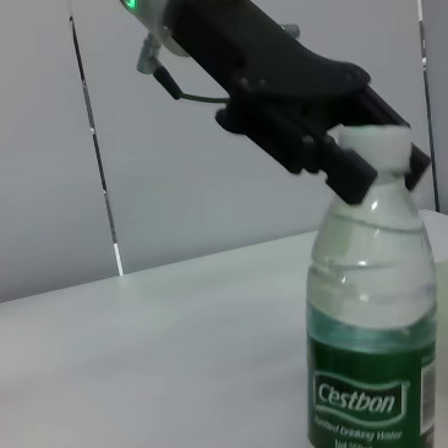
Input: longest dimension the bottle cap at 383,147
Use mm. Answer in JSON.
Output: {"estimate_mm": 30}
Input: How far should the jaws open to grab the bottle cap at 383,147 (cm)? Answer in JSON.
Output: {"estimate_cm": 1.8}
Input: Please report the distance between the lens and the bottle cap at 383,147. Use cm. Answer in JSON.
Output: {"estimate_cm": 32.0}
